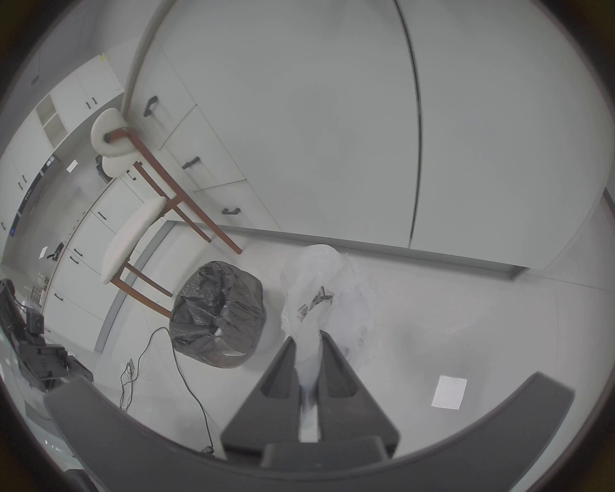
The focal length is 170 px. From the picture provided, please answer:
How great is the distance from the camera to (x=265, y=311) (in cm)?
36.8

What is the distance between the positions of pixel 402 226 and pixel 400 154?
0.159 m

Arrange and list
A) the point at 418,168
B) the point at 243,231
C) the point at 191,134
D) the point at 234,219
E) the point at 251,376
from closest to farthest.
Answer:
the point at 418,168
the point at 191,134
the point at 251,376
the point at 234,219
the point at 243,231

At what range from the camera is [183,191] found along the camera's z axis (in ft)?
1.619

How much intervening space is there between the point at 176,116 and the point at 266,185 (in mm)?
311

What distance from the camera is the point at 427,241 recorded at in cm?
32.0

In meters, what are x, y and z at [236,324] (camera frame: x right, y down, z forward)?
(-0.130, 0.144, 0.278)

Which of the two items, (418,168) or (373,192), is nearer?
(418,168)

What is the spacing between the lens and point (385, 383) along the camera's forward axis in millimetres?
298

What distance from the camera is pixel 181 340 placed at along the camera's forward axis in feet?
0.922

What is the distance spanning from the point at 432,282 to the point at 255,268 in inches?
24.76

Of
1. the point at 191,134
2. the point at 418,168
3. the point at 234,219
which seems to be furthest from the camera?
the point at 234,219

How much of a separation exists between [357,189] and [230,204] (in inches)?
18.09

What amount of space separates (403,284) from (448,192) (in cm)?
29.6

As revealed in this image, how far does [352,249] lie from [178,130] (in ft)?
2.131

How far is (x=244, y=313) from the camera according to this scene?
0.988 ft

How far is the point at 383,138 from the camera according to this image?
0.199 m

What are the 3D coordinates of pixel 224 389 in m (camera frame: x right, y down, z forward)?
(-0.263, 0.456, 0.393)

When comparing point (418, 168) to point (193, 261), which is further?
point (193, 261)

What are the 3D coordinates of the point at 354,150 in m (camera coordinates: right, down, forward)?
(0.075, -0.152, 0.236)

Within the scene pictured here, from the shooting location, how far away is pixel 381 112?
0.171m

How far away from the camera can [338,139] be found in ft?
0.754

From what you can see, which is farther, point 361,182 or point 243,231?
point 243,231
